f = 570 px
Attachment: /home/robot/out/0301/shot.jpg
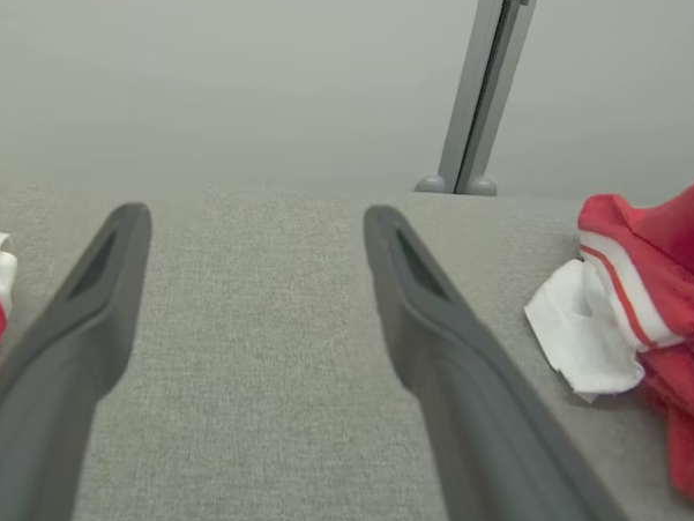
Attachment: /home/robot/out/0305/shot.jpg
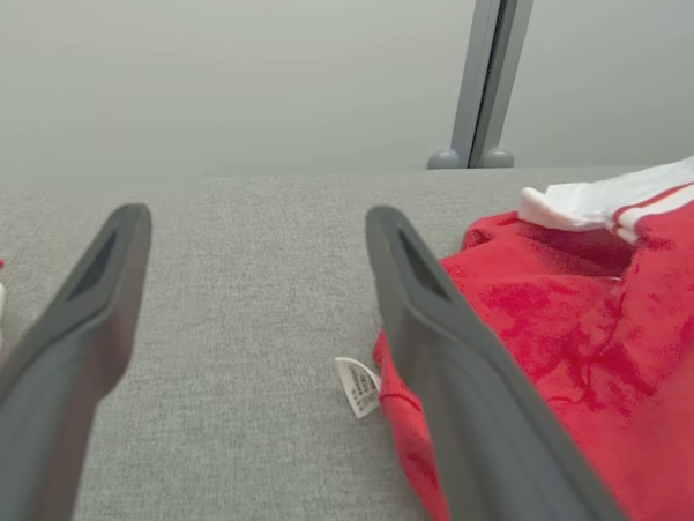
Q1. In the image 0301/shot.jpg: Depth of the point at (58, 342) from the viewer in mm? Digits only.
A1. 71

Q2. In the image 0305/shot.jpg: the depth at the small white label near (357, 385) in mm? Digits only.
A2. 245

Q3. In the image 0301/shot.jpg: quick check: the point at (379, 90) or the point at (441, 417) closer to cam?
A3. point at (441, 417)

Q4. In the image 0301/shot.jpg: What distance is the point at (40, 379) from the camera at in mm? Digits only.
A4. 67

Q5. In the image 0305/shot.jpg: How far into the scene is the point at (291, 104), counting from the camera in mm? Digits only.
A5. 669

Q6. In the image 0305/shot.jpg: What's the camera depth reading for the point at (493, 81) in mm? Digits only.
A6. 705

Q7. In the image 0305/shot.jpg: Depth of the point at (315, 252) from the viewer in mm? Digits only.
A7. 323

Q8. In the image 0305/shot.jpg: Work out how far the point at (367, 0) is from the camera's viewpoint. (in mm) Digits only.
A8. 607

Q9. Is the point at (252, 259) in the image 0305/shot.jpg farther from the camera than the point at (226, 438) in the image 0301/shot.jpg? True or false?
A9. True.

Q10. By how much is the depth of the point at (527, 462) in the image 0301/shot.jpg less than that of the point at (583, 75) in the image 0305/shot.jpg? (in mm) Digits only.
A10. 644

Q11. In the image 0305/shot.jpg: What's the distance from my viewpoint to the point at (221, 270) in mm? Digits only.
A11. 304

